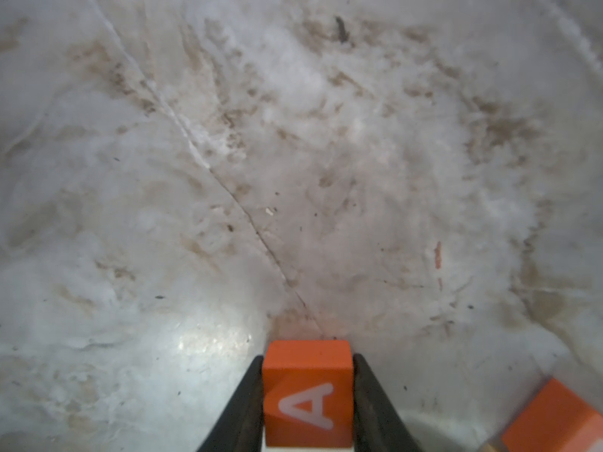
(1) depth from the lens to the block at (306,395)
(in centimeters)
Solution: 8.3
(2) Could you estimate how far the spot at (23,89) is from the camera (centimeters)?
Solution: 9.3
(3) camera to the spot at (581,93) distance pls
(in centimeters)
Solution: 8.0
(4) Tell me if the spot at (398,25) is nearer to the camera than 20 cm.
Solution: Yes.
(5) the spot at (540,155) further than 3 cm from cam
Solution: Yes.
